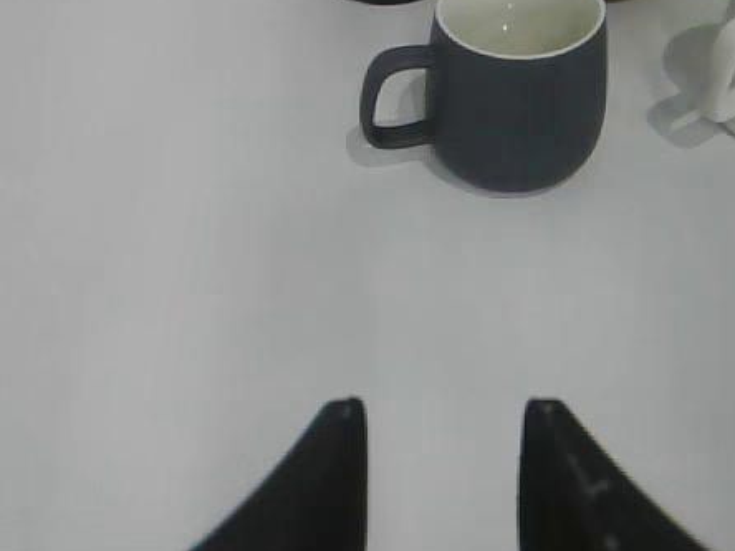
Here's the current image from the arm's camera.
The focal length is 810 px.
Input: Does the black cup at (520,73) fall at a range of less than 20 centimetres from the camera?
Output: No.
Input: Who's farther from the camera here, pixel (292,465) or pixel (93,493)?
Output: Pixel (93,493).
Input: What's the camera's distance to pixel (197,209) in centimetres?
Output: ~40.8 centimetres.
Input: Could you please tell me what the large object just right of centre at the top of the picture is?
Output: It is a dark grey mug with a cream-coloured interior.
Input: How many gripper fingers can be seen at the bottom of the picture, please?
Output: There are two gripper fingers.
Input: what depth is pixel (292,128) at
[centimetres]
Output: ~44.2 centimetres.
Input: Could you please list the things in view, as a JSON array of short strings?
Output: ["dark grey mug with a cream interior", "white object at the right edge", "black object at the top edge", "brownish object at the top edge", "black gripper fingers", "pale grey surface"]
